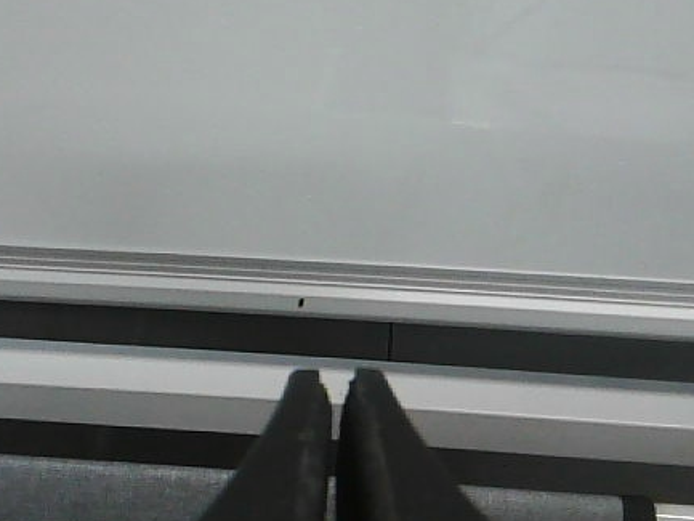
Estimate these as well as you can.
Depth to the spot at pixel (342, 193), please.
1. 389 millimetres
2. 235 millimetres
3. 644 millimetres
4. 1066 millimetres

2. 235 millimetres

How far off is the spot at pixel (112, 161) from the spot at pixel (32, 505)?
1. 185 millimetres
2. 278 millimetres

1. 185 millimetres

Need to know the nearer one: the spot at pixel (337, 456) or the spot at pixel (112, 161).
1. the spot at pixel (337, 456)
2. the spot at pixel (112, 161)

1. the spot at pixel (337, 456)

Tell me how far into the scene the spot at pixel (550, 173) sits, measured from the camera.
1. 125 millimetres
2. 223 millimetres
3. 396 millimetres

2. 223 millimetres

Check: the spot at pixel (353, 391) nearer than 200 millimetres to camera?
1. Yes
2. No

1. Yes

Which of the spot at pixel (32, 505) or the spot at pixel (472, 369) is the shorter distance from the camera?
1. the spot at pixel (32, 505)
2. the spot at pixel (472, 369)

2. the spot at pixel (472, 369)

